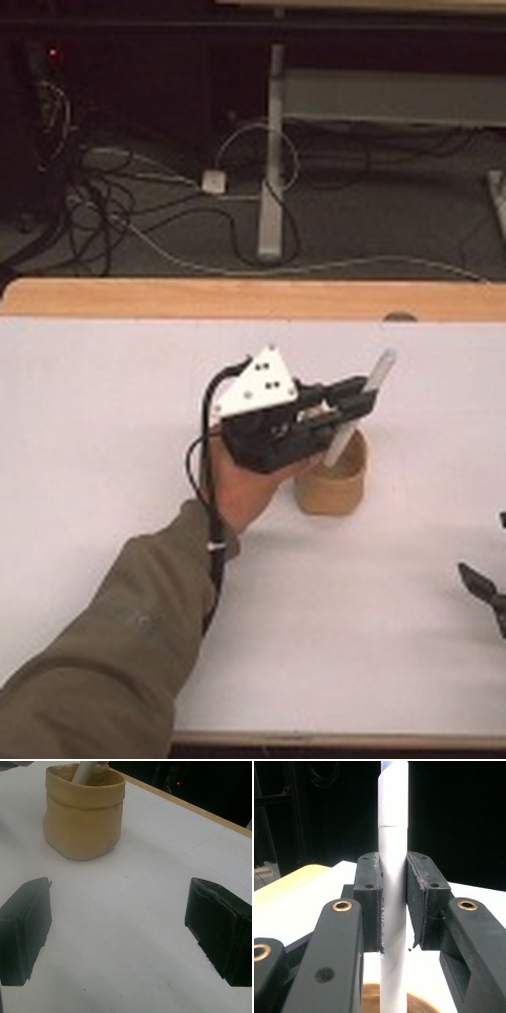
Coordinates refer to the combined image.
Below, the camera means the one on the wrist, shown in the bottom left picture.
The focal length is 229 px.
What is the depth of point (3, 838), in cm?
24.8
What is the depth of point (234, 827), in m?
0.440
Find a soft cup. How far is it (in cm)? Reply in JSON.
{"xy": [83, 810], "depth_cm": 20.2}
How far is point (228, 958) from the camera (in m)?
0.074
